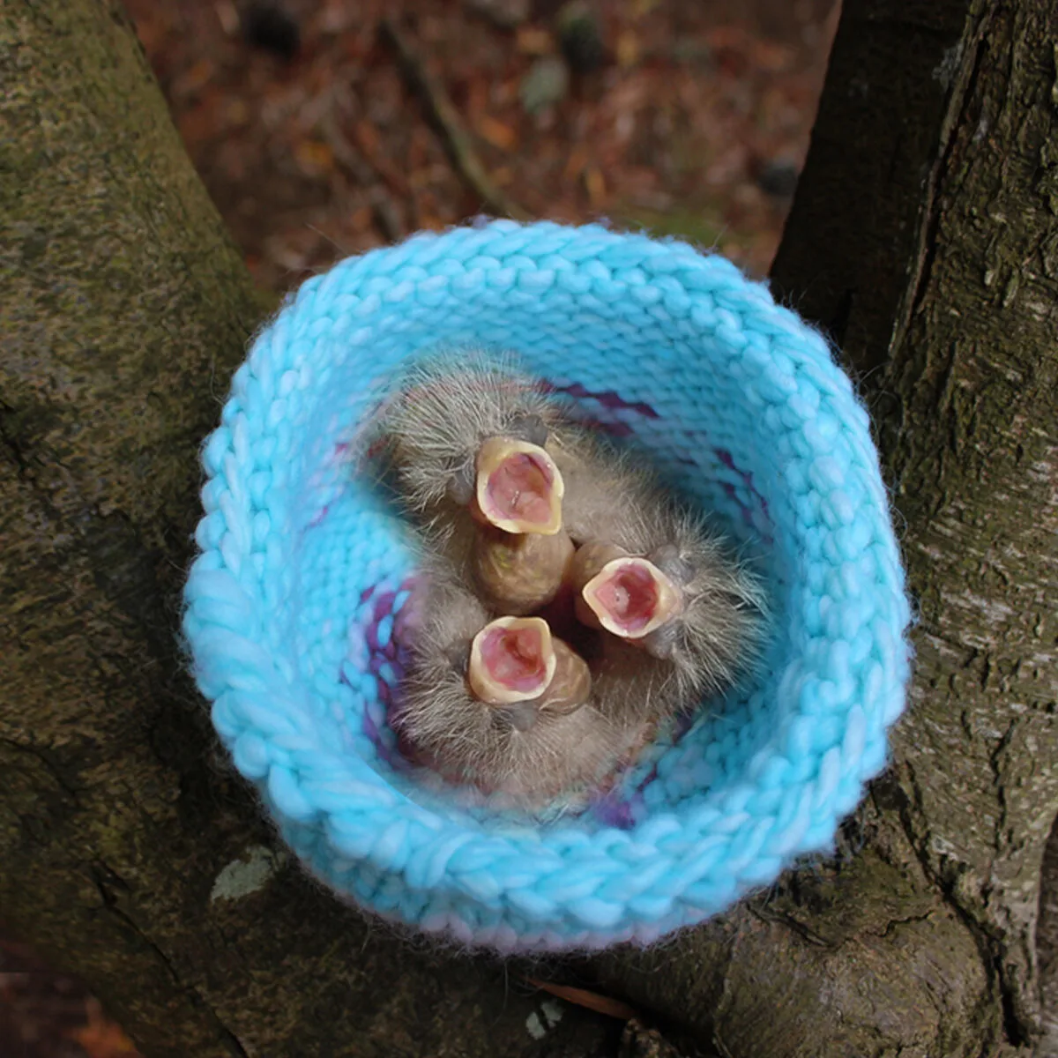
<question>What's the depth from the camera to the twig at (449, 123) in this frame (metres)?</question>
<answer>0.654 metres from the camera.</answer>
